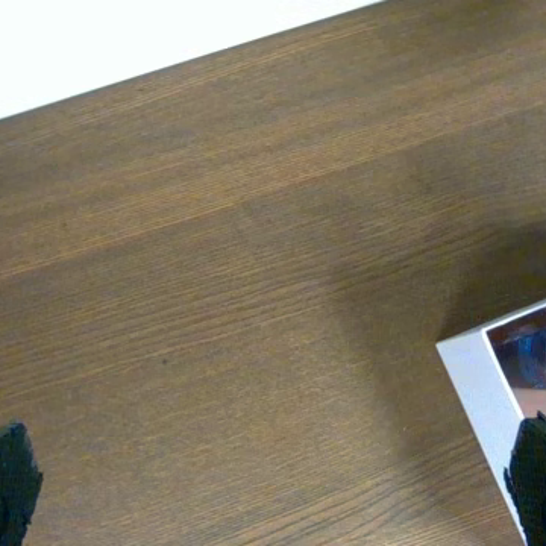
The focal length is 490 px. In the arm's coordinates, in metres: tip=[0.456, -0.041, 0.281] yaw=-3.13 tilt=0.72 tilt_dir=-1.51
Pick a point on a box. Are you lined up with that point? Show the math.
Box: at (499, 401)
Where the gripper would land if lowered straight down: (291, 416)
Offset right in the picture ~ 0.129 m
Offset up in the picture ~ 0.012 m
Picture right, in the arm's axes = (cos(yaw), sin(yaw)) = (cos(-3.13), sin(-3.13)) = (-1.000, -0.012)
Picture up, in the arm's axes = (-sin(yaw), cos(yaw)) = (0.012, -1.000)
Move = offset right * picture right + offset up * picture up = 0.129 * (-1.000, -0.012) + 0.012 * (0.012, -1.000) = (-0.129, -0.014) m
Goal = tip + move = (0.456, -0.041) + (-0.129, -0.014) = (0.327, -0.055) m
Length of the move = sqrt((-0.129)**2 + (-0.014)**2) = 0.130 m
Lined up (within 0.02 m)? 0.130 >= 0.02, so no
